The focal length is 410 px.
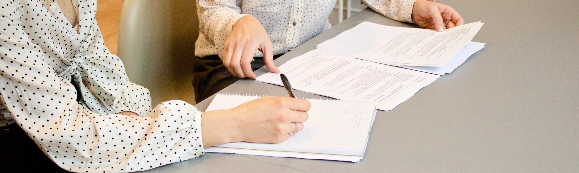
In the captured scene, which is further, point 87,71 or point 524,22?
point 524,22

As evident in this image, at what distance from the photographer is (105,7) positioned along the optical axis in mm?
3947

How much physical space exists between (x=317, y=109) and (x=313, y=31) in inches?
24.0

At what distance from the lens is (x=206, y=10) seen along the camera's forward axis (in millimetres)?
1086

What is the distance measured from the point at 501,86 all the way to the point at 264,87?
0.45 meters

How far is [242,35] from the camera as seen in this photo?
878mm

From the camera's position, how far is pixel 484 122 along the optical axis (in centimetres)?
65

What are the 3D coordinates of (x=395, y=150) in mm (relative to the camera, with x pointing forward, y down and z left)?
(590, 92, -152)

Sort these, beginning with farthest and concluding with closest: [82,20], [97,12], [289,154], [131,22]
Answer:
[97,12]
[131,22]
[82,20]
[289,154]

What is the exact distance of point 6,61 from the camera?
22.9 inches

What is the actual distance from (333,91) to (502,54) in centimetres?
42

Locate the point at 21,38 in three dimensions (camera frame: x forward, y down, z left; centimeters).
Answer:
(61, -7, 40)

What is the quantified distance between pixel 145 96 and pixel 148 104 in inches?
0.9

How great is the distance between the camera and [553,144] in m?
0.59

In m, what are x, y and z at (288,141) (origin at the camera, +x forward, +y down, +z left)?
(0.62, 0.08, 0.00)

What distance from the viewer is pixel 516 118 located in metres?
0.66

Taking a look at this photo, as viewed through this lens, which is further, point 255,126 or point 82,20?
point 82,20

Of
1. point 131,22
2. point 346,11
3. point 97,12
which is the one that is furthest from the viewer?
point 97,12

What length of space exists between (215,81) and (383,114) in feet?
1.67

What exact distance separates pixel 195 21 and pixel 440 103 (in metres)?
0.82

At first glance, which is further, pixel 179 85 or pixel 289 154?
pixel 179 85

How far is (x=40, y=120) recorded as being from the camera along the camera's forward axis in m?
0.59

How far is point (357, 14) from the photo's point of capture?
129cm
